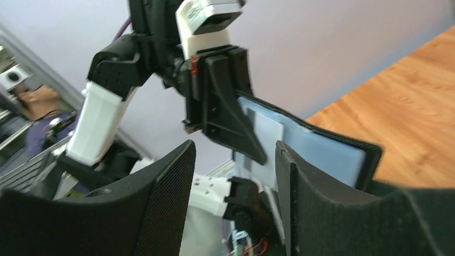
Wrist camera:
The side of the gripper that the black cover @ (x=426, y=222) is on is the right.
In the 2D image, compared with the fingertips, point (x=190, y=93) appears higher.
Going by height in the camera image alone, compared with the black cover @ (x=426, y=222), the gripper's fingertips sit higher.
